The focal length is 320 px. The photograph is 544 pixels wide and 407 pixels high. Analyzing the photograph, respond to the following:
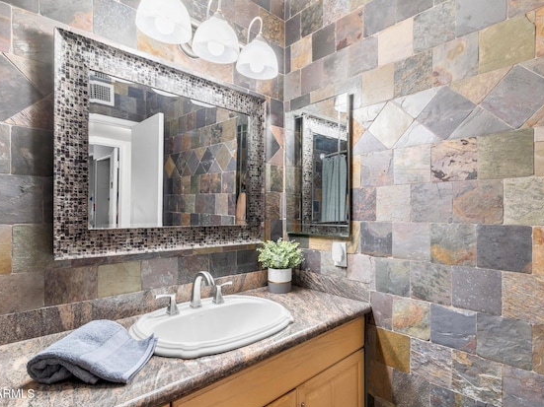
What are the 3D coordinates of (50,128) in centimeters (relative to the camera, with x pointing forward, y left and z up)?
(121, 82, 28)

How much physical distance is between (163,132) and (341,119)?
0.90 meters

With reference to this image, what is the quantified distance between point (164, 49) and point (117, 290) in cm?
111

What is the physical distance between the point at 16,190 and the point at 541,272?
6.02ft

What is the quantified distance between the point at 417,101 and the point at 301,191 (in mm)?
800

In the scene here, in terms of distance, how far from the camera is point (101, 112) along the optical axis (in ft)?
4.33

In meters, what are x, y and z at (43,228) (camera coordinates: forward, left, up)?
(1.20, 0.83, -0.09)

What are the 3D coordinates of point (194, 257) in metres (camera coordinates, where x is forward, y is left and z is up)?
(1.60, 0.39, -0.27)

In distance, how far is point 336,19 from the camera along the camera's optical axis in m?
1.74

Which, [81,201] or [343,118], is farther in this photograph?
[343,118]

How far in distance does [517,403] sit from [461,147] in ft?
3.12

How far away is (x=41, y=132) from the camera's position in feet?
3.91

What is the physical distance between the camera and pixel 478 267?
47.9 inches

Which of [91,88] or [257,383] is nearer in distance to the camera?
[257,383]

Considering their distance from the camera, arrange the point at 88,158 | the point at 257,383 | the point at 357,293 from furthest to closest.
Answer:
the point at 357,293, the point at 88,158, the point at 257,383

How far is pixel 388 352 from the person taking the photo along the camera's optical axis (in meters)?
1.49

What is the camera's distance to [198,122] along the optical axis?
1.64 meters

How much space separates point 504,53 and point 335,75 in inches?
31.0

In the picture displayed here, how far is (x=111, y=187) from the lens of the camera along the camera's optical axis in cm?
134

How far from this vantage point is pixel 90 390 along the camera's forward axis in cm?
84

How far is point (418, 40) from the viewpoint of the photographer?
1405 millimetres

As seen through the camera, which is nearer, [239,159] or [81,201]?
[81,201]

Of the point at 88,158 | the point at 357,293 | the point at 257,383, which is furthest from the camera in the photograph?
the point at 357,293
